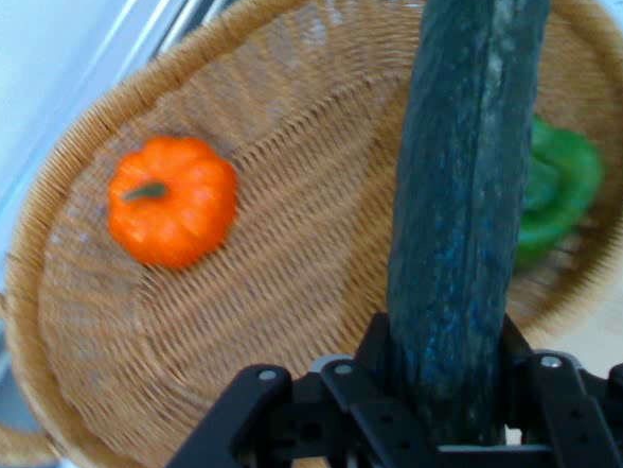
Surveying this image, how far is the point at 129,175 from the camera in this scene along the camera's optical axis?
384 mm

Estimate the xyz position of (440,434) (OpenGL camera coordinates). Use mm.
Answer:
(29, -45, -145)

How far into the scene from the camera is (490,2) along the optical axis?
14.8cm

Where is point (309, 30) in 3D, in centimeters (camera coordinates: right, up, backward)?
(-0.1, 13.0, -41.0)

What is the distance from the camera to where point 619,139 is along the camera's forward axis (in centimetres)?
31.4

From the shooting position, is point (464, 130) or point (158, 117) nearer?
point (464, 130)

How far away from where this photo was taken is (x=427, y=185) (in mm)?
151

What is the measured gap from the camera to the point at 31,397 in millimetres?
339

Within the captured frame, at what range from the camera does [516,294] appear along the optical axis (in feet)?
1.114

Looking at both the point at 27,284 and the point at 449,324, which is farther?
the point at 27,284

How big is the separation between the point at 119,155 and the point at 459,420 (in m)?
0.318

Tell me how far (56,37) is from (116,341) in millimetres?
265

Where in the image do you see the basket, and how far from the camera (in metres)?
(297, 243), 0.404 metres

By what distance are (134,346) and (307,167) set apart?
158mm

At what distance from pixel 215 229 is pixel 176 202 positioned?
0.028 meters

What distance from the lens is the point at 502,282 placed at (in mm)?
151

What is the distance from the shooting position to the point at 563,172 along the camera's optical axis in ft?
1.010

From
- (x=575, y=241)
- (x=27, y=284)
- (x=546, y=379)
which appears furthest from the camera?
(x=27, y=284)
